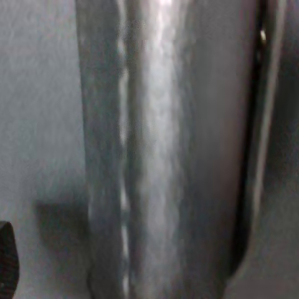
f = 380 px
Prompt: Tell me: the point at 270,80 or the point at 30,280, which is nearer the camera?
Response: the point at 270,80

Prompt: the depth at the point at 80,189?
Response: 13.7 cm

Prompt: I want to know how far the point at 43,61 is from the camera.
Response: 12.1 cm

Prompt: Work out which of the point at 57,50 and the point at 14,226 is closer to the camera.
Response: the point at 57,50

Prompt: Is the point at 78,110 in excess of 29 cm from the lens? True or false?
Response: false

